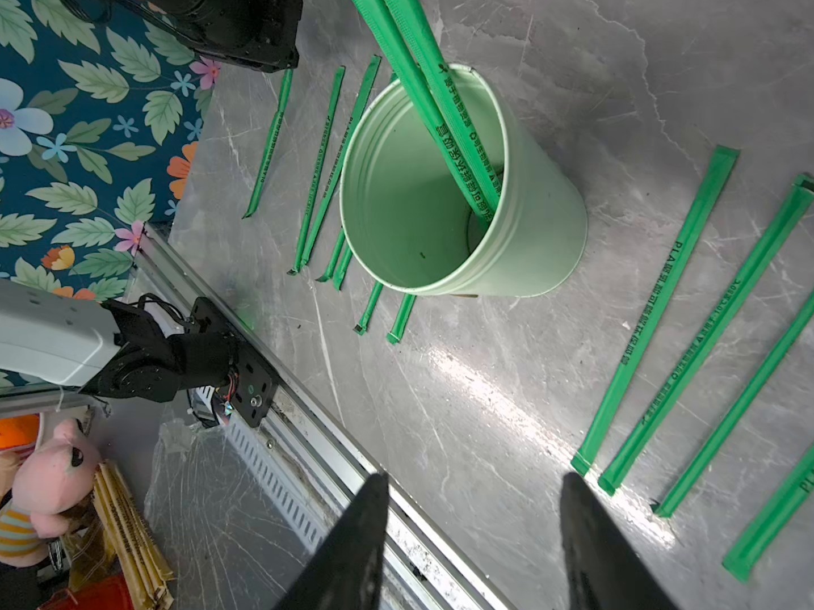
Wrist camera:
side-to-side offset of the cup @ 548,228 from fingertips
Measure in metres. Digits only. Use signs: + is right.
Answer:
0.048
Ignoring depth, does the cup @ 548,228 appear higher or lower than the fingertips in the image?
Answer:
higher
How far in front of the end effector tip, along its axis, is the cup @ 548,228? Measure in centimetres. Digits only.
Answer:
14.6
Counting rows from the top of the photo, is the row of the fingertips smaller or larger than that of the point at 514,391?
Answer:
larger
